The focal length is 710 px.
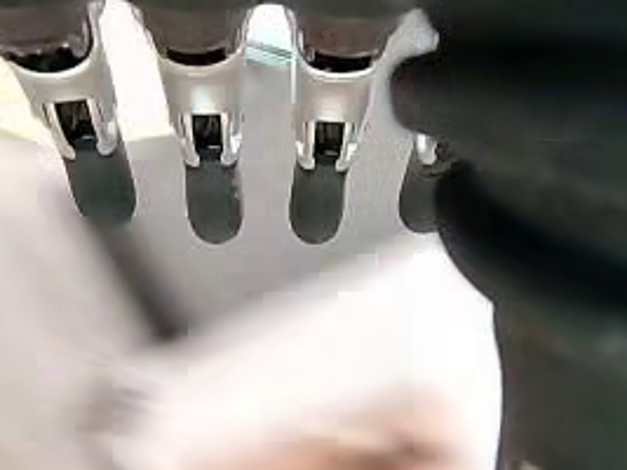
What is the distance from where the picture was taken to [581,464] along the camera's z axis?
106mm

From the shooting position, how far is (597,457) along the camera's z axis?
10.4 cm

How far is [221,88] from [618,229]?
0.119 metres

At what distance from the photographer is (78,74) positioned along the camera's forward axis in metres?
0.150

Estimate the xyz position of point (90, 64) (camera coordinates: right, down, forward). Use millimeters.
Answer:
(-46, -34, 149)

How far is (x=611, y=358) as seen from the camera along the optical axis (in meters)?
0.064

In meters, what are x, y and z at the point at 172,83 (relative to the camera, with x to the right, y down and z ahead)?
(-0.032, -0.034, 0.166)

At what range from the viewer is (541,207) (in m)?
0.073

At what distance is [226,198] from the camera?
0.189 m

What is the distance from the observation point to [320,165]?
17.1cm

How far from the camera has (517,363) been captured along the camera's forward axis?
4.07 inches

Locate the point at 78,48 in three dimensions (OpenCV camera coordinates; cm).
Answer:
(-4.5, -3.5, 13.9)

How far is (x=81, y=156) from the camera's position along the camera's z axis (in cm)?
18.1
